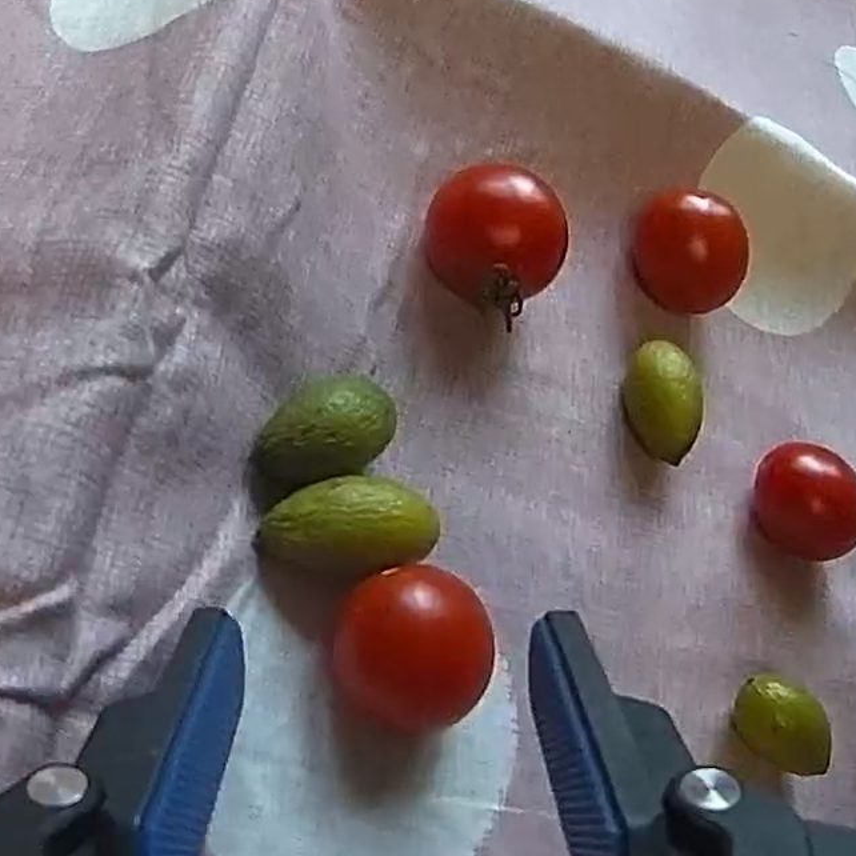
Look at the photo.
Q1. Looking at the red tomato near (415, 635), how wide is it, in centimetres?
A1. 2.6 cm

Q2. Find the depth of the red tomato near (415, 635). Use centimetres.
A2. 12.5 cm

